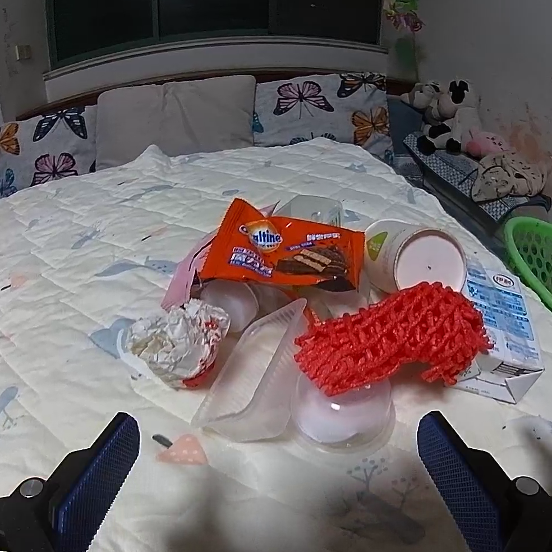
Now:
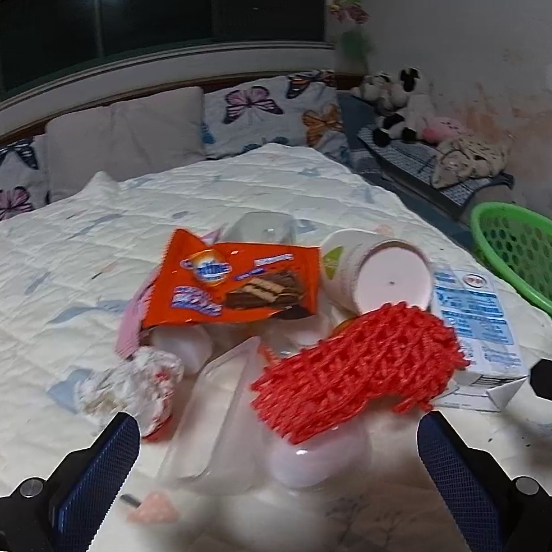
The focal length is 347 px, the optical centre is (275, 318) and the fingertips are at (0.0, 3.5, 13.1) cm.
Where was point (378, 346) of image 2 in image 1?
[414, 316]
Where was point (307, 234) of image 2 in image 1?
[351, 222]
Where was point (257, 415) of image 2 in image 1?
[298, 367]
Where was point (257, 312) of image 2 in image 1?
[306, 278]
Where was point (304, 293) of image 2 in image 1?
[349, 268]
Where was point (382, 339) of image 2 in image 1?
[418, 310]
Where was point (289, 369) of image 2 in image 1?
[331, 329]
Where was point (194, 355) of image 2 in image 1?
[242, 313]
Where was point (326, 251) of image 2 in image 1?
[371, 236]
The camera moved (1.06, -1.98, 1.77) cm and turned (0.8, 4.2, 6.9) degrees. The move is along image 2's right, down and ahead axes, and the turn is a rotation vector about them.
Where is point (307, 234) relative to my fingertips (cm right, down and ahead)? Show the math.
Match in image 1: (351, 222)
Lens distortion: too large to triangulate
Depth: about 36.5 cm
Right of the camera: about 3.4 cm
Down from the camera: about -9.1 cm
Offset = (right, down, depth) - fingertips = (3.4, -9.1, 36.5) - (0.0, 3.5, 13.1) = (3.4, -12.6, 23.4) cm
Between the fingers? no
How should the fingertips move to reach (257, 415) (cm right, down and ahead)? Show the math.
Match in image 1: (298, 367)
Lens distortion: small
With the camera's turn undone = (298, 367) rotated by (-0.8, -4.2, -6.9) degrees = (279, 370)
Disparity in y = 370 - 415 = -45 px
Pixels from centre = 370 - 318 = 52 px
Depth = (focal length * move down - pixels from centre * move ahead) / disparity = (347 * (-1.98) - 52 * 1.77) / (-45) = (-687.06 - 92.04) / (-45) = -779.1 / (-45) = 17.3 cm
Right of the camera: about -0.9 cm
Down from the camera: about 5.0 cm
Offset = (right, down, depth) - fingertips = (-0.9, 5.0, 17.3) - (0.0, 3.5, 13.1) = (-0.9, 1.5, 4.2) cm
Between the fingers? no
